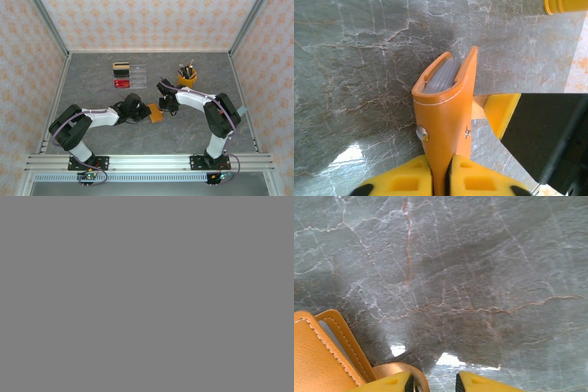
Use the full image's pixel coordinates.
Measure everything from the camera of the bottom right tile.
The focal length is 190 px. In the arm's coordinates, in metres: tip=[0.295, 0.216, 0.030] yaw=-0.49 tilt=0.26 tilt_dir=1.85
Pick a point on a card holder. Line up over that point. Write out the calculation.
Card holder: pixel (310, 368)
Going straight down, the gripper lands at: (439, 363)
Offset right in the image ≈ -0.057 m
Offset up in the image ≈ 0.008 m, ignoring height (the point only appears below the landing spot because of the viewpoint)
Image right, in the arm's axes = (cos(yaw), sin(yaw)) = (cos(-0.49), sin(-0.49)) = (0.882, -0.471)
Image up, in the arm's axes = (-sin(yaw), cos(yaw)) = (0.471, 0.882)
Move = offset right × image right + offset up × image up = -0.057 × (0.882, -0.471) + 0.008 × (0.471, 0.882) = (-0.047, 0.034) m
Goal = tip + move = (0.295, 0.216) + (-0.047, 0.034) = (0.248, 0.250) m
Distance to move = √((-0.047)² + 0.034²) = 0.058 m
Lined up to begin with (within 0.02 m)? 0.058 ≥ 0.02, so no
